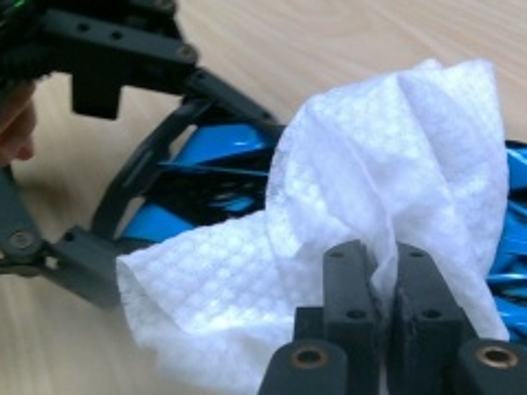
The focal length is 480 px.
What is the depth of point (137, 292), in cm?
10.5
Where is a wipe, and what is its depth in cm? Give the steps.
Position in the image: (387, 170)
Edges: (121, 285), (506, 189)
Apparent span = √((506 - 121)² + (285 - 189)²) = 397 px
True span ≈ 9.2 cm
Distance from the camera = focal length × true span / apparent span = 480 × 9.2 / 397 = 11.1 cm
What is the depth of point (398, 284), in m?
0.083
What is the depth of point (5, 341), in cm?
17.0
